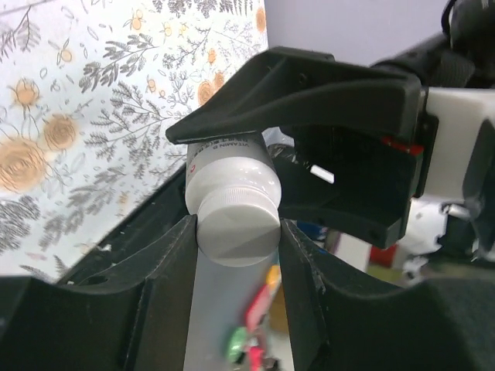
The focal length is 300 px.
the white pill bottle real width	4.9 centimeters
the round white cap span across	3.6 centimeters
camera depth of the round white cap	13.5 centimeters
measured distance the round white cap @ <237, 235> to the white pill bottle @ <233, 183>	2.4 centimeters
